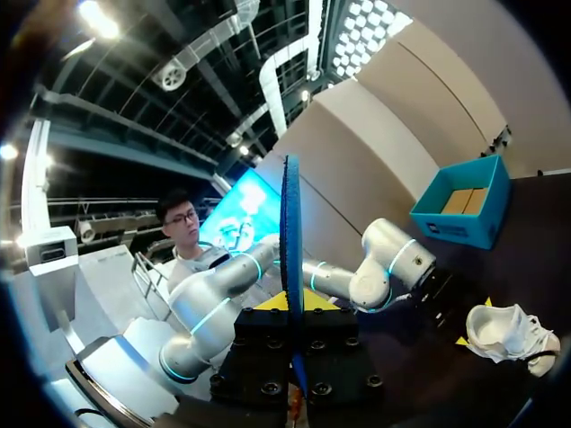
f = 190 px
Does the camera see the point at [319, 243] at a greater distance than the point at [275, 194]? Yes.
At what distance from the camera does the point at [338, 181] appear (m)? Round it. 1.8
The point at [249, 102] and the point at [184, 107]: which one is nearer to the camera? point at [184, 107]
Range to the point at [264, 177] (m)? Round it. 2.1
Less than 2.9 m from the camera: is that where the point at [325, 78] is? No.
Between the point at [338, 181] and the point at [275, 194], what's the distance (m)? Round it. 0.6
Estimate, in the real 3D scene, the distance from the point at [325, 78] to the point at [264, 177]. Use m. Round it. 6.6
